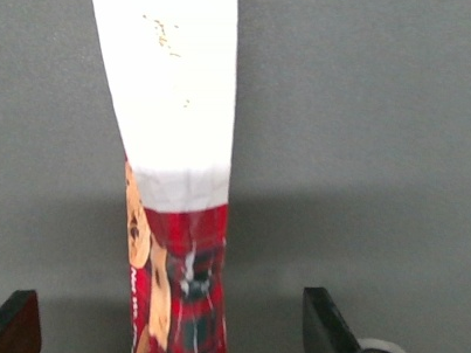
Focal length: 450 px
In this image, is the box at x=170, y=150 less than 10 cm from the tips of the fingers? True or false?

true

